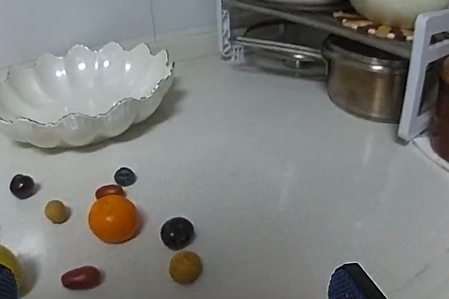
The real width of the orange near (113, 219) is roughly 1.8in.
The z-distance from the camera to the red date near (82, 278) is 11.5in.
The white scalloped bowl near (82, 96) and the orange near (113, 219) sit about 13.2in from each other.
